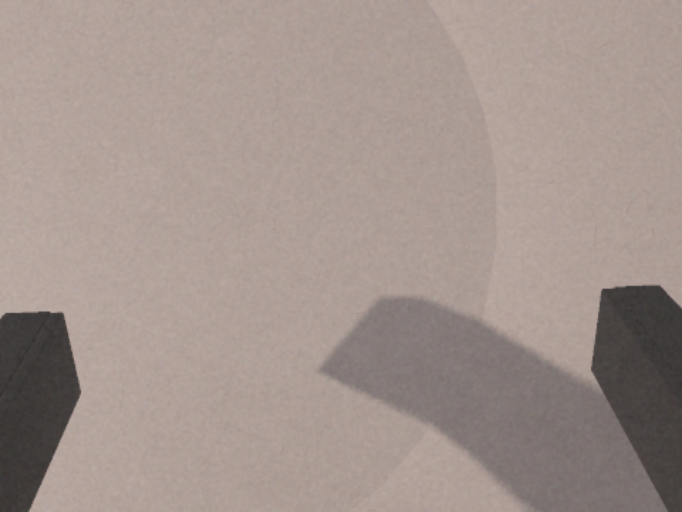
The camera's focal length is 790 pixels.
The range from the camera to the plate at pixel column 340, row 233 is 0.15 m.
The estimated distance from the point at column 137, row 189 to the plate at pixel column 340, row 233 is 0.04 m.
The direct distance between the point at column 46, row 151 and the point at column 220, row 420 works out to 0.07 m.
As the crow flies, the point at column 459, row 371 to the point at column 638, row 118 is 0.06 m.
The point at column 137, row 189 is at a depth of 0.16 m.
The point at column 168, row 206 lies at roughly 0.16 m from the camera.
